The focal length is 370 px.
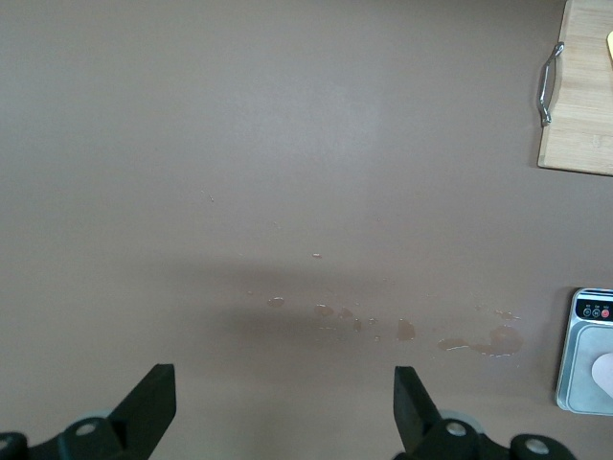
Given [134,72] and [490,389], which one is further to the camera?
[490,389]

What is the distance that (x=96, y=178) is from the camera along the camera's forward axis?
0.545m

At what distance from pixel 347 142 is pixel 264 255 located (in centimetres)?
20.9

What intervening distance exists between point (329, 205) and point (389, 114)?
0.522 feet

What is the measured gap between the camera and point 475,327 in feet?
1.939

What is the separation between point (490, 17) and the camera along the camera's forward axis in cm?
53.0

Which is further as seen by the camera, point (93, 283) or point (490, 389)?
point (490, 389)

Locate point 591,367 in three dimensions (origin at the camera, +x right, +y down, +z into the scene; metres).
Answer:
(0.434, 0.205, 0.567)

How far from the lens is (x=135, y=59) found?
0.524 meters

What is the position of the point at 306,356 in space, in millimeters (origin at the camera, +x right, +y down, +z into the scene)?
(-4, 194, 590)

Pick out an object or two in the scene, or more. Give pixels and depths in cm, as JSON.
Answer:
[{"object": "scale", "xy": [579, 365], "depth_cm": 56.7}, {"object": "board", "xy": [579, 96], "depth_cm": 54.1}]

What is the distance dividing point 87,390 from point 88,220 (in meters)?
0.273

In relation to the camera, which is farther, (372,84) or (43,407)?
(43,407)

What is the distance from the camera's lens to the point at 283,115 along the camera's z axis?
21.27 inches

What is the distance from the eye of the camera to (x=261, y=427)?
1.981 feet

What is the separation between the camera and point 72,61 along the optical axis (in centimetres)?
52.2

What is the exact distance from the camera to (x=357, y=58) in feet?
1.747

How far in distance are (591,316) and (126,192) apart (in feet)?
2.410
